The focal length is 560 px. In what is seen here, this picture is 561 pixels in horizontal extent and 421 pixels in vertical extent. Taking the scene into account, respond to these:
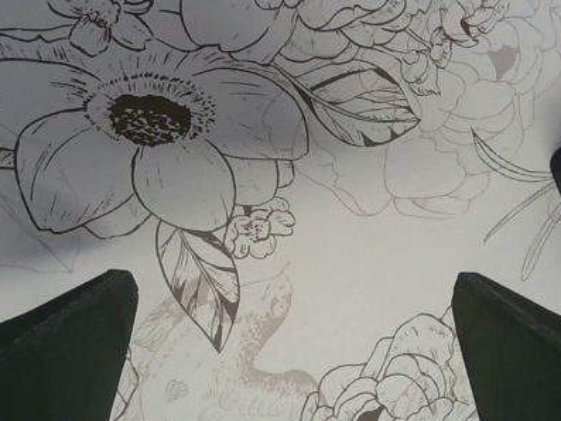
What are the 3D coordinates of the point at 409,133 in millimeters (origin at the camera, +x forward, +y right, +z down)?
(195, 46, -27)

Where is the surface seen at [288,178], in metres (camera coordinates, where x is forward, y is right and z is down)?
(0.183, 0.003, -0.010)

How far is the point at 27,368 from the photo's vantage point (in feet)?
0.317

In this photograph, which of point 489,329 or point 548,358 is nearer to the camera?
point 548,358

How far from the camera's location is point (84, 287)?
131 millimetres

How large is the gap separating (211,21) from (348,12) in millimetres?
44

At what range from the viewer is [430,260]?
0.217 metres

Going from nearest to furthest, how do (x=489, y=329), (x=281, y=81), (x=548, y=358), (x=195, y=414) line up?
(x=548, y=358) < (x=489, y=329) < (x=281, y=81) < (x=195, y=414)

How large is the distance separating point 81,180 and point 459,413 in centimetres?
19.6

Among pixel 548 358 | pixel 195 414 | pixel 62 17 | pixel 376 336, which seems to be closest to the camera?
pixel 548 358

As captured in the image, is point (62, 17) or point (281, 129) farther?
point (281, 129)

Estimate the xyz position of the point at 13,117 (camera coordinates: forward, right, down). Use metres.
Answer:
(0.147, -0.070, -0.024)

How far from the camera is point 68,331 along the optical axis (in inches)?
4.43

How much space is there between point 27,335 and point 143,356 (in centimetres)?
8.8

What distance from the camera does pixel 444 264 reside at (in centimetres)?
22.0

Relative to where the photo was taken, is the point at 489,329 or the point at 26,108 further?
the point at 26,108

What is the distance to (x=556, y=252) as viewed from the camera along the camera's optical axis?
24.4cm

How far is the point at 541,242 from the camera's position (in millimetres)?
238

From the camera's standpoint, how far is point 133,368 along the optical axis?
182 millimetres

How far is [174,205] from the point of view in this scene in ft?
0.561

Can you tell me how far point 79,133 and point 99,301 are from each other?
0.052 metres

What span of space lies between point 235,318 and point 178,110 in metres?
0.074

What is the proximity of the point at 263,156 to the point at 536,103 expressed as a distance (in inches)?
4.49
